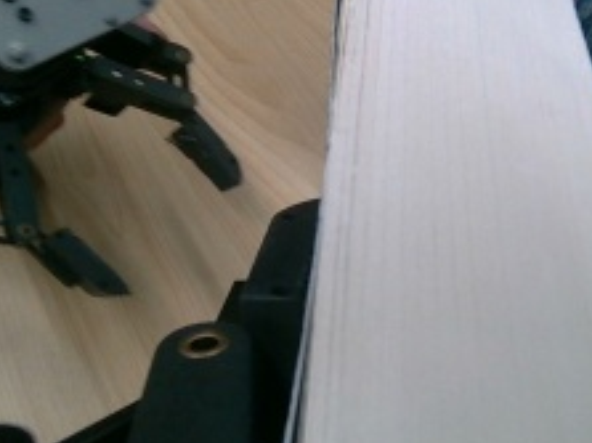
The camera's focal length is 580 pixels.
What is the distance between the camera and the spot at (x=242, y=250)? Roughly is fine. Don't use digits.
Three hundred thirty-one millimetres.
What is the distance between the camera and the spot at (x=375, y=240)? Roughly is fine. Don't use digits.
Seventy millimetres.
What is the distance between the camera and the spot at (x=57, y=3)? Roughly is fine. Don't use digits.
Two hundred two millimetres.
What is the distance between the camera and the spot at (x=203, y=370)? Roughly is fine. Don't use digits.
Seventy-four millimetres.
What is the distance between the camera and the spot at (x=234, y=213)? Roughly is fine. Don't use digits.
Three hundred forty-six millimetres.
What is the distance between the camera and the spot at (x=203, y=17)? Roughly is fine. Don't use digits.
Four hundred forty-eight millimetres.
